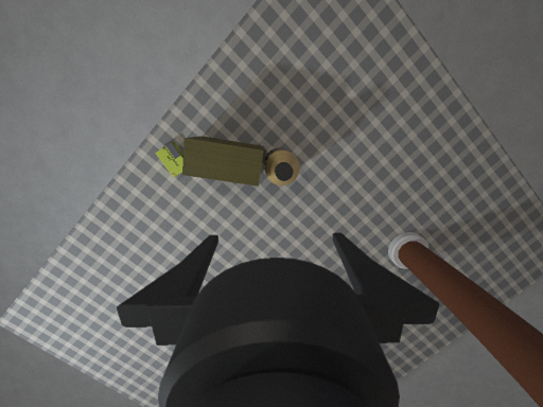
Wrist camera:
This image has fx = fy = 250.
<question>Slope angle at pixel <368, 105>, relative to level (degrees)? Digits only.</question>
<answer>0</answer>
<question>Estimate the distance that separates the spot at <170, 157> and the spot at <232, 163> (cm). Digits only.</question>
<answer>17.1</answer>
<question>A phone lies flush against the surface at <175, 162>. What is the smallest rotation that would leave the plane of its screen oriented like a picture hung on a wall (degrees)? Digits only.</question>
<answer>90</answer>
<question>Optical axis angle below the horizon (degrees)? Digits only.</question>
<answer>73</answer>
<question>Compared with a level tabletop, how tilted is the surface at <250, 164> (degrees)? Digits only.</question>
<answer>0</answer>
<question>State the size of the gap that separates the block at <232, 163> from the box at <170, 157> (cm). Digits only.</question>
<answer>1.7</answer>
